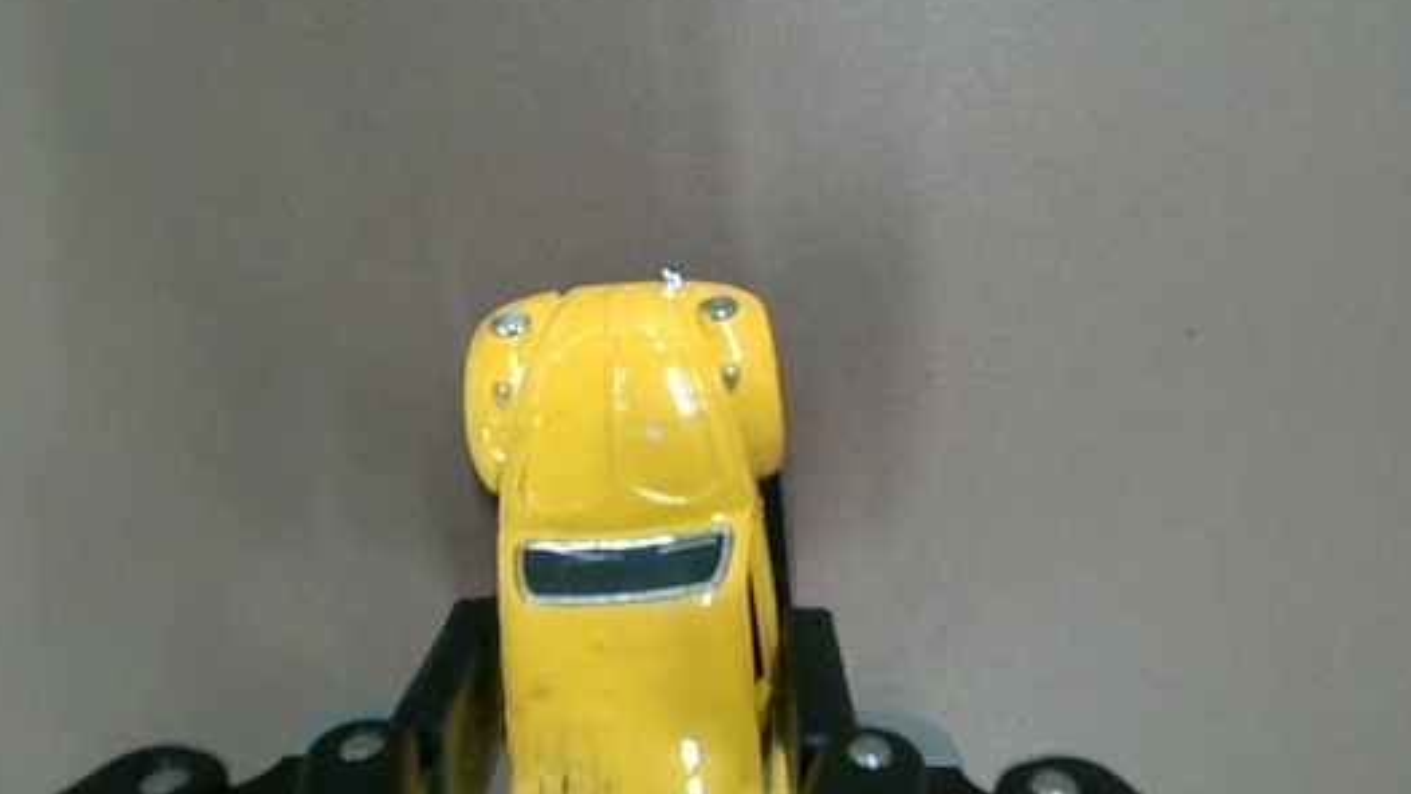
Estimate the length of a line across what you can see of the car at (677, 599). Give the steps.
True span ≈ 3.8 cm
Opposite edges: (499, 606), (780, 596)
Apparent span = √((780 − 499)² + (606 − 596)²) = 281 px
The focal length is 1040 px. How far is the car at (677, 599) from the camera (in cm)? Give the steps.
Depth = focal length × true span ÷ apparent span = 1040 × 3.8 ÷ 281 = 14.1 cm
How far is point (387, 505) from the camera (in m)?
0.17
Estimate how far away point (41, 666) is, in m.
0.17
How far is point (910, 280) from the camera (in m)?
0.17
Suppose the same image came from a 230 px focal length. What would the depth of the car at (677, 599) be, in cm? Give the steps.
Depth = focal length × true span ÷ apparent span = 230 × 3.8 ÷ 281 = 3.1 cm
